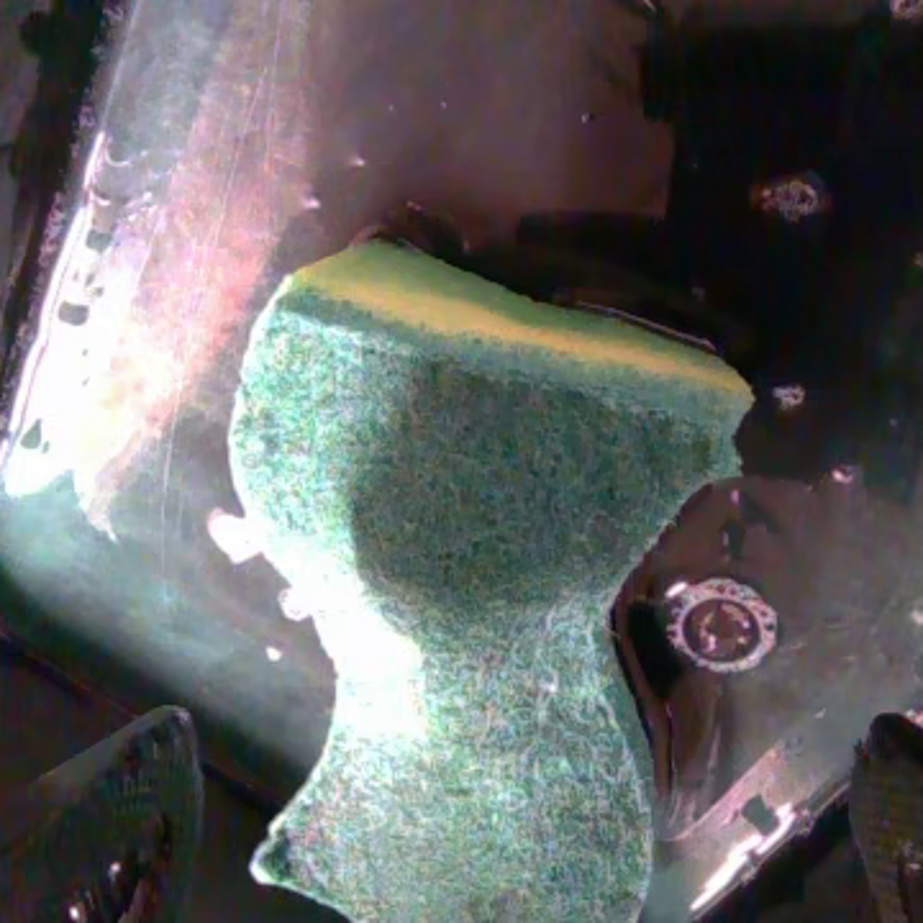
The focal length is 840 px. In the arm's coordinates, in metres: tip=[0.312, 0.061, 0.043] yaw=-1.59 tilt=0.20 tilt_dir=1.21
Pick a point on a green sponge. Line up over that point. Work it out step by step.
Green sponge: pixel (467, 590)
Spot straight below the gripper: (552, 639)
Offset right in the image ≈ -0.012 m
Offset up in the image ≈ 0.008 m
Image right, in the arm's axes = (cos(yaw), sin(yaw)) = (cos(-1.59), sin(-1.59)) = (-0.019, -1.000)
Image up, in the arm's axes = (-sin(yaw), cos(yaw)) = (1.000, -0.019)
Move = offset right × image right + offset up × image up = -0.012 × (-0.019, -1.000) + 0.008 × (1.000, -0.019) = (0.008, 0.012) m
Goal = tip + move = (0.312, 0.061) + (0.008, 0.012) = (0.320, 0.073) m
Distance to move = √(0.008² + 0.012²) = 0.014 m
Lined up before moving (within 0.02 m)? 0.014 < 0.02, so yes
